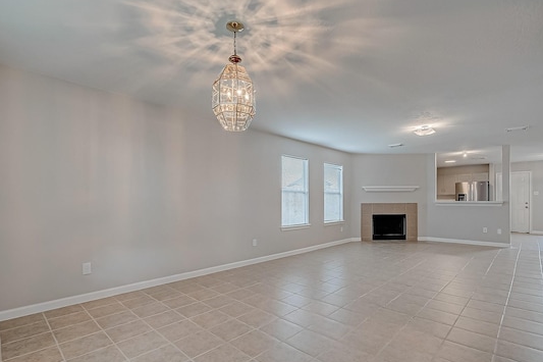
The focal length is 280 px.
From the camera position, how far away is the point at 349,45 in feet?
7.46

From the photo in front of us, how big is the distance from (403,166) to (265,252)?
4.82 metres

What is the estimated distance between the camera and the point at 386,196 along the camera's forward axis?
7.57 meters

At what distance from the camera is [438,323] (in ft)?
8.08

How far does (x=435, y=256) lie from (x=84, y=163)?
6032 mm

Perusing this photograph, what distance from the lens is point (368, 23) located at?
199 cm

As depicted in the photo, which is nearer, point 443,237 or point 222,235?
point 222,235

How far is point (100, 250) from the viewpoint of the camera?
10.9 ft

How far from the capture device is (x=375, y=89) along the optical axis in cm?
315

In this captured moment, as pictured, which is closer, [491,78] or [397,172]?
[491,78]

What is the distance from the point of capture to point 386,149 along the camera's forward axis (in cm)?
692

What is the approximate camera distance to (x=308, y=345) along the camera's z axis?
216 cm

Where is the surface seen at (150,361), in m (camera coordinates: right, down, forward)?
(-0.87, 1.31, 2.01)

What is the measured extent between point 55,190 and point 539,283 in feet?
19.9

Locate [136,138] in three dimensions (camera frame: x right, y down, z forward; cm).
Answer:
(-173, -54, 369)

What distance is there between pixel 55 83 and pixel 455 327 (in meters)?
4.69

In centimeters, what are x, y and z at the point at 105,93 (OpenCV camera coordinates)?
(-198, -104, 348)

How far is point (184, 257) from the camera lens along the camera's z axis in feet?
13.3

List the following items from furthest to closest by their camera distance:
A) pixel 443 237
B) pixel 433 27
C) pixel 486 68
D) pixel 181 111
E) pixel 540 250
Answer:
1. pixel 443 237
2. pixel 540 250
3. pixel 181 111
4. pixel 486 68
5. pixel 433 27

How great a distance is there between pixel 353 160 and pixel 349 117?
3.59m

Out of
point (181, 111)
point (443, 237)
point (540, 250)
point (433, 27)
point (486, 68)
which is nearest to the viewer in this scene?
point (433, 27)

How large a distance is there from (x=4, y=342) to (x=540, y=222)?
1247 centimetres

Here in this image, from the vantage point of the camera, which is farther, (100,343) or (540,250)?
(540,250)
